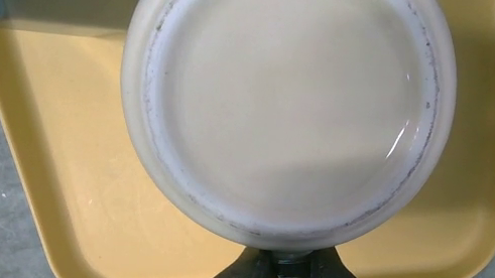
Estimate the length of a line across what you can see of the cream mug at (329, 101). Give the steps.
Actual size ≈ 8.0 cm
Edge pixels: (123, 101), (455, 101)
Size in the image = 455 − 123 = 332 px
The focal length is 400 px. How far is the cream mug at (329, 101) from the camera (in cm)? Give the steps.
Distance from the camera = focal length × actual size / size in the image = 400 × 8.0 / 332 = 9.6 cm
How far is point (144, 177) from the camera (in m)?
0.188
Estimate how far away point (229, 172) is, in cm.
10.0
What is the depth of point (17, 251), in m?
0.202
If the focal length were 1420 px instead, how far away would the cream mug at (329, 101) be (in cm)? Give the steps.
Distance from the camera = focal length × actual size / size in the image = 1420 × 8.0 / 332 = 34.2 cm
